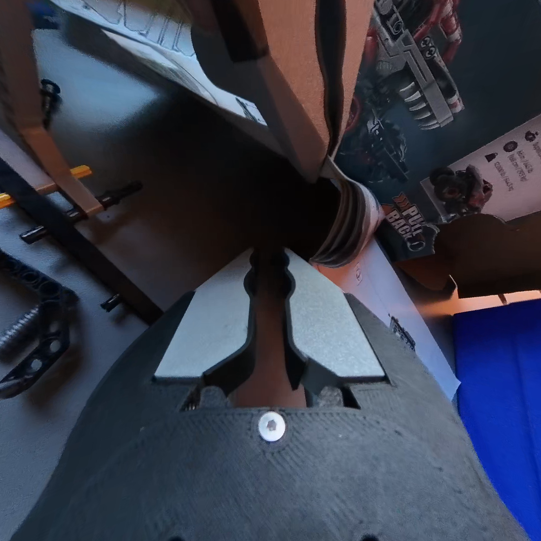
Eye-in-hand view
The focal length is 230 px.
I need to know if the spot at (472, 273) is closer than 0.42 meters to the camera.

Yes

Range to the spot at (423, 199)?

0.185 meters, roughly.

Figure out whether the spot at (185, 197) or the spot at (479, 224) is nearer the camera.

The spot at (185, 197) is in front.

Tell me the distance between the camera and the spot at (93, 301).

It's 0.112 meters away.

